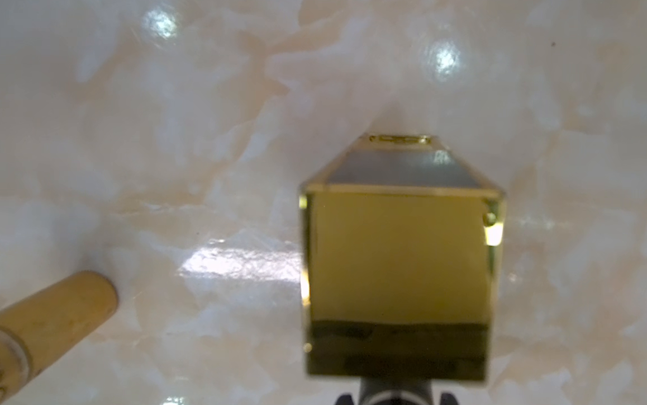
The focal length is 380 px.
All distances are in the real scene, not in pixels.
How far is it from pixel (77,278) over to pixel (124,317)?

1.9 centimeters

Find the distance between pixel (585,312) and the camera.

11.1 centimeters

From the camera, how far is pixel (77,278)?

13.2 centimeters

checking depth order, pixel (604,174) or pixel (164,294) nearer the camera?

pixel (604,174)

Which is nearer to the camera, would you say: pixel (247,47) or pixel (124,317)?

pixel (247,47)

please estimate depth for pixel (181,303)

13.7 centimeters

